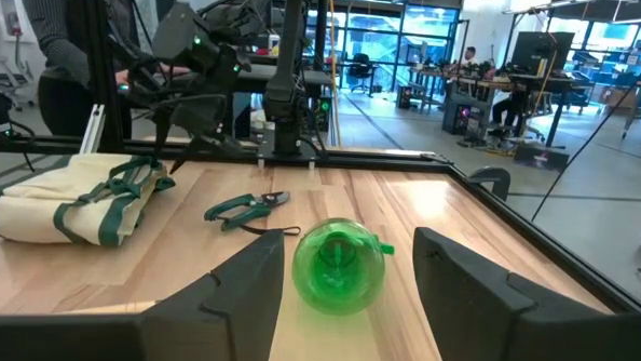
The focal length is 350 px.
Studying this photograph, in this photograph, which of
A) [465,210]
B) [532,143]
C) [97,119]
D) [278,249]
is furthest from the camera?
[532,143]

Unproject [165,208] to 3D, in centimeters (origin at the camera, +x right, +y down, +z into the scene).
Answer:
(-23.5, 4.2, 52.9)

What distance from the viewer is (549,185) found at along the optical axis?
348.0cm

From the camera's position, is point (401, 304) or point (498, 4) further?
point (498, 4)

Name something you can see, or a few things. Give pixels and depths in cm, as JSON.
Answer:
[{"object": "table", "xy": [219, 269], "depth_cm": 7.5}, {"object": "bottle", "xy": [338, 269], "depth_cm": 35.2}]

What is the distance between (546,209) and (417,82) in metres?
3.262

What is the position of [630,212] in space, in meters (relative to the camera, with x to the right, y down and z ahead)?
(2.645, 0.271, 2.968)

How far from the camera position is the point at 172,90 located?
1.631 ft

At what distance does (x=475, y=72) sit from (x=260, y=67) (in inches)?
167.99

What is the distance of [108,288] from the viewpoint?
35.1 cm

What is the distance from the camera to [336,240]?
1.153ft

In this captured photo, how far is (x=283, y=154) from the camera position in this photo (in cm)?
75.9

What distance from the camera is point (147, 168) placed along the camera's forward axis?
1.636 feet

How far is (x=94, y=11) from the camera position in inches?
24.51

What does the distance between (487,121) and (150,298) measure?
4.995 meters

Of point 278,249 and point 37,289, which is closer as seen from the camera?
point 278,249

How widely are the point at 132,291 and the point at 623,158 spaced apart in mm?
5844

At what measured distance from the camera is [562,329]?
5.1cm
